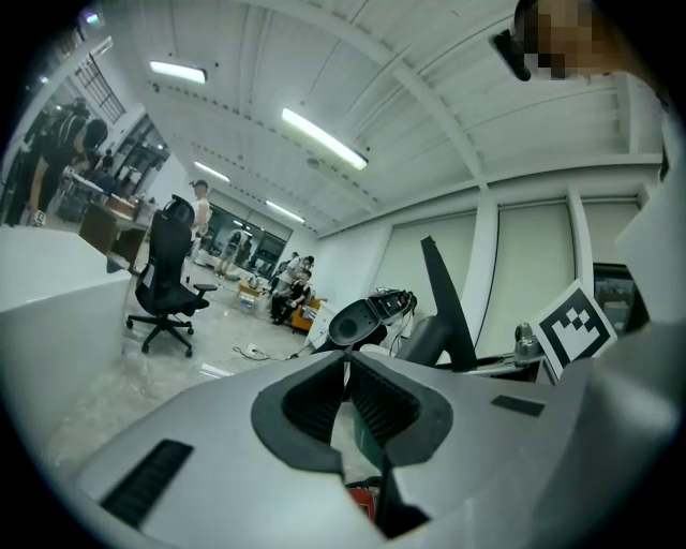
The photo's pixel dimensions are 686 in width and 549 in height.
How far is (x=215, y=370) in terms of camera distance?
39.35 inches

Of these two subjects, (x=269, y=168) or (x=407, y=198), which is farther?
(x=269, y=168)

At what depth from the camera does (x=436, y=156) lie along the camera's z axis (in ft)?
5.221

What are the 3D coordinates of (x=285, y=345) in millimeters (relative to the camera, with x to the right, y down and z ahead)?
(-862, 1069, 2138)

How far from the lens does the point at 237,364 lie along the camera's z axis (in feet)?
4.062

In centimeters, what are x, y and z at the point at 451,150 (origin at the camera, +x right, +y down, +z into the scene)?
(123.3, -140.9, 142.0)

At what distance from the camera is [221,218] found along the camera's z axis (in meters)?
4.328

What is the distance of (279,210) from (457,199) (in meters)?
4.757

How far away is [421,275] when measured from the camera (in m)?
2.070

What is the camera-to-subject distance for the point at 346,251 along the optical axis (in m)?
3.835

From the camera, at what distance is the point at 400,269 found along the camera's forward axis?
243.5 centimetres

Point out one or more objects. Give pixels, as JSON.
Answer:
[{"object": "ceiling", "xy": [450, 98]}]

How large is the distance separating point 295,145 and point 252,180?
238.5 centimetres

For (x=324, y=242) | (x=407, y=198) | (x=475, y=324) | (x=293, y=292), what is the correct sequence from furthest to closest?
(x=324, y=242) → (x=293, y=292) → (x=407, y=198) → (x=475, y=324)

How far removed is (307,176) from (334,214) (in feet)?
4.891

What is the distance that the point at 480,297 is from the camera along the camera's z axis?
1.200m

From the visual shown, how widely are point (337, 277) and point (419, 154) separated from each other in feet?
9.204

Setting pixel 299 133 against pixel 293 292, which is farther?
pixel 293 292
